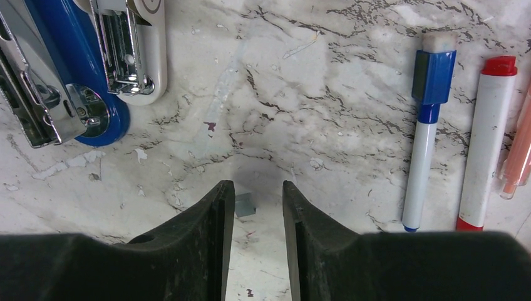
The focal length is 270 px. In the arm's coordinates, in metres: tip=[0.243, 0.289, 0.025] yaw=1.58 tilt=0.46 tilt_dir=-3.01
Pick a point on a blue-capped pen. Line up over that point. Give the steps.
Blue-capped pen: at (436, 56)
Spot straight below the gripper: (259, 176)
Gap right in the picture: about 0.078 m
Gap up in the picture: about 0.067 m
Picture right, in the arm's axes = (cos(yaw), sin(yaw)) = (cos(1.58), sin(1.58)) = (-0.009, 1.000)
Picture up, in the arm's axes = (-sin(yaw), cos(yaw)) = (-1.000, -0.009)
Move = gap right * picture right + gap up * picture up = 0.078 * (-0.009, 1.000) + 0.067 * (-1.000, -0.009) = (-0.068, 0.077) m
Goal = tip + move = (0.243, 0.289) + (-0.068, 0.077) = (0.175, 0.366) m
Length of the move = sqrt((-0.068)^2 + 0.077^2) = 0.103 m
Lined up before moving (within 0.02 m)? 0.103 >= 0.02, so no
